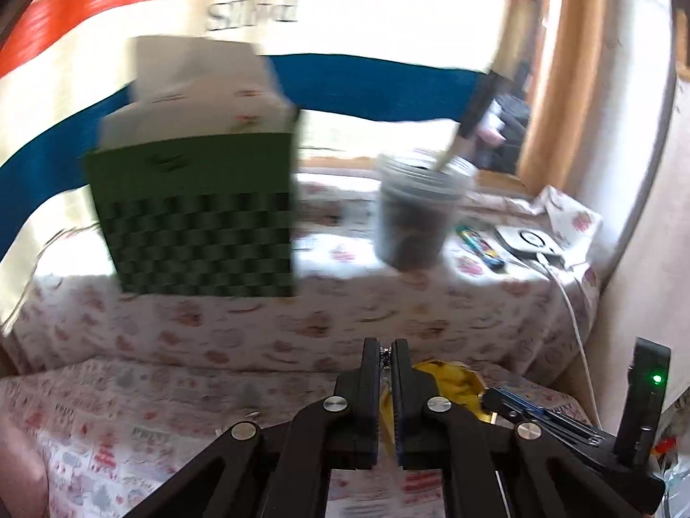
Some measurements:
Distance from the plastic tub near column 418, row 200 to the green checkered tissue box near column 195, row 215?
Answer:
17.6 cm.
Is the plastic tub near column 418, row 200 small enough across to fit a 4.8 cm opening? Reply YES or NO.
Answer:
NO.
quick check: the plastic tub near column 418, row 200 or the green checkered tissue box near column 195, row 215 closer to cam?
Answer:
The green checkered tissue box.
